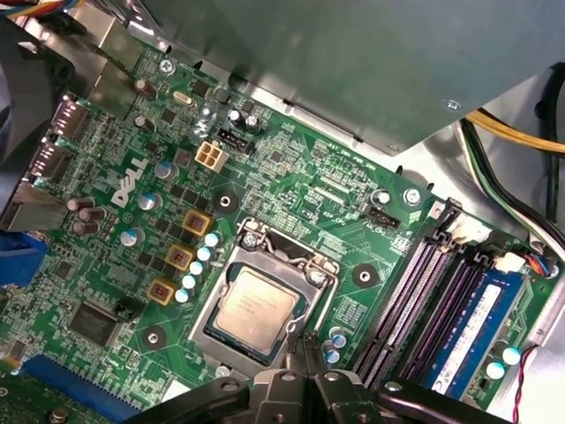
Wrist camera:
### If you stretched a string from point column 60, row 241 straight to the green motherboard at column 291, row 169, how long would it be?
11.9 cm

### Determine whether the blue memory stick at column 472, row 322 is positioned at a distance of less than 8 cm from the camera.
No

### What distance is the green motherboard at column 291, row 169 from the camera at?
16.7 cm

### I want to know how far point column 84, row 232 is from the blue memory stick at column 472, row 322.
17.6 cm

